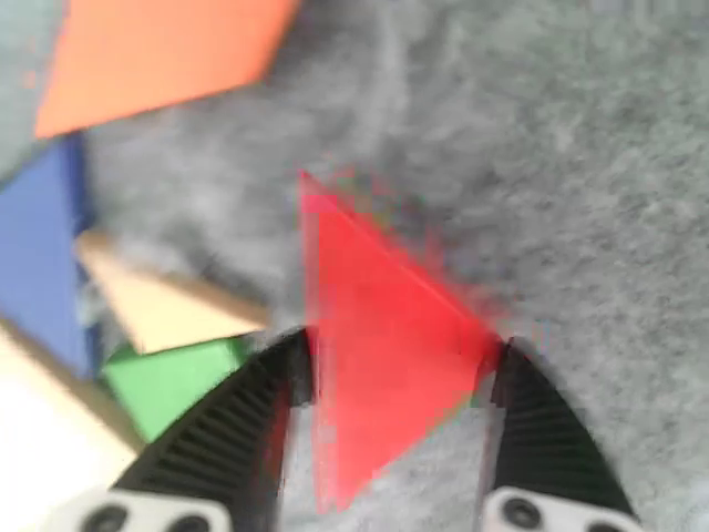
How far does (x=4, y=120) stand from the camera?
0.111 metres

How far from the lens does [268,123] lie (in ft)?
0.363

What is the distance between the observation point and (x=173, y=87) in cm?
10.2

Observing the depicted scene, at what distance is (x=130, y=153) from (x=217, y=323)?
0.046m

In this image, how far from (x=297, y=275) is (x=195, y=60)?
2.15 inches

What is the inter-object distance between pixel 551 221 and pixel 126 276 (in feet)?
0.339

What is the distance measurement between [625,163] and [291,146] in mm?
75

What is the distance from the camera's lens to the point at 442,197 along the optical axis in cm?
11.8

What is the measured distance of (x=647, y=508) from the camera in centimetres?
16.5

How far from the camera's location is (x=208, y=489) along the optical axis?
8.0cm

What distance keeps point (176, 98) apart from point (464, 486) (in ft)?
0.463

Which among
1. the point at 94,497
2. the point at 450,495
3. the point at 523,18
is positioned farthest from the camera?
the point at 450,495

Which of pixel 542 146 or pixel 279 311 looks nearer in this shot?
pixel 542 146

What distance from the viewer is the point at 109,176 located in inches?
4.62

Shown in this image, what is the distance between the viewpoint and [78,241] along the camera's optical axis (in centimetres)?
11.9

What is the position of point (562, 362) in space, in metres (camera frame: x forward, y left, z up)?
(0.139, -0.055, -0.027)

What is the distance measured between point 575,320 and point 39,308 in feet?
0.454

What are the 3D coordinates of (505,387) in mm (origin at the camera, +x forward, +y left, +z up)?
(105, -30, -25)

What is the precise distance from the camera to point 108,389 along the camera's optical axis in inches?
5.77

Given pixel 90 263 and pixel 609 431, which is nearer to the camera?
pixel 90 263

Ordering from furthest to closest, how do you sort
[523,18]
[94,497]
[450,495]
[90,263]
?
[450,495] > [90,263] > [523,18] > [94,497]

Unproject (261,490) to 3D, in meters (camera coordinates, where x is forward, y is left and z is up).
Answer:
(0.085, 0.018, -0.038)
